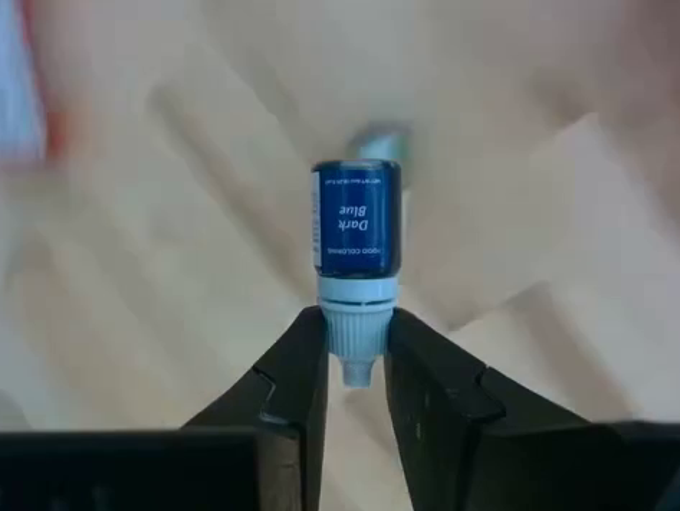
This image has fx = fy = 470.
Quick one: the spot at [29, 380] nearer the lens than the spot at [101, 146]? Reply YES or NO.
NO
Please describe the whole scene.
A black two-fingered gripper holds a small dark blue food coloring bottle upside down, with its pale ribbed cap pointing toward the bottom of the photo. The background is a blurry, pale beige surface with soft shadows. A blurry whitish object with a red-orange edge is in the upper left corner.
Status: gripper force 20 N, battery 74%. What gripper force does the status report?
The gripper force is 20 N.
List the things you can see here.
A dark blue food coloring bottle with a pale cap, black gripper fingers, a blurry greenish item behind the bottle, a blurry white and red-orange object, and a pale surface.
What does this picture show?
It shows a black gripper holding a small bottle of dark blue food coloring above a blurry, pale surface.
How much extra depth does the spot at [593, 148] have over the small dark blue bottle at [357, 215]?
0.075 m
